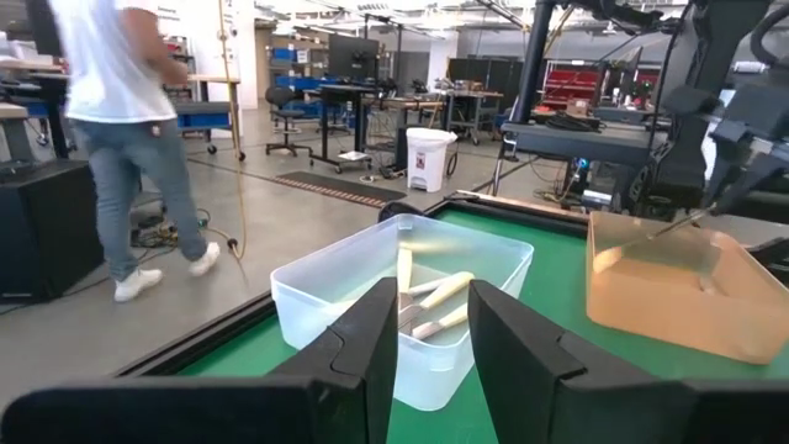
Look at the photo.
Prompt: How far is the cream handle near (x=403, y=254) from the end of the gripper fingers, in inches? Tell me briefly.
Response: Around 17.2 inches to the cream handle near (x=403, y=254).

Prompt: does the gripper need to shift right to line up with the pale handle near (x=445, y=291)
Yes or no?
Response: yes

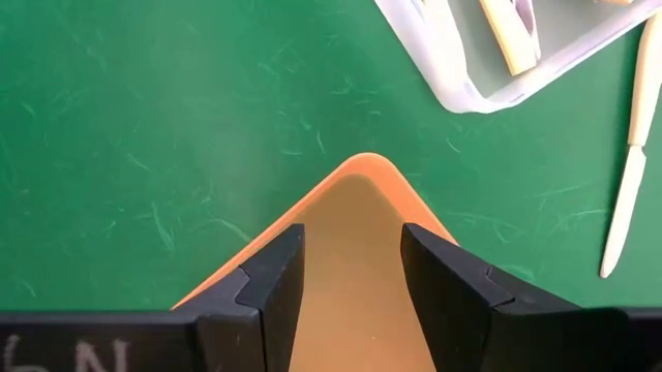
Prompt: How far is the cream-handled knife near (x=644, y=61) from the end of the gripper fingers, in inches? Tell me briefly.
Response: Around 11.7 inches to the cream-handled knife near (x=644, y=61).

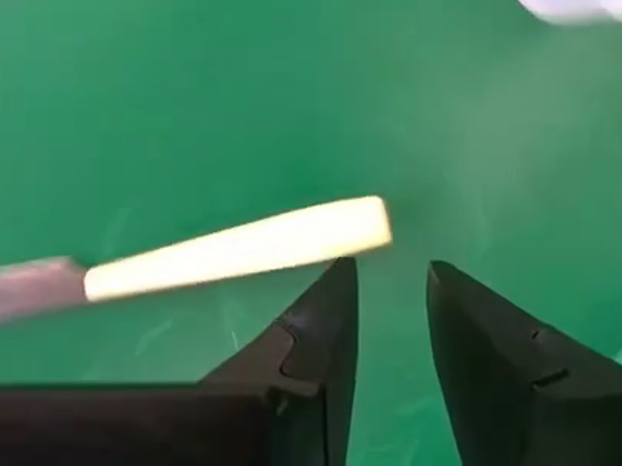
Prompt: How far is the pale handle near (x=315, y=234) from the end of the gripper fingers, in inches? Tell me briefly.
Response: Around 2.8 inches to the pale handle.

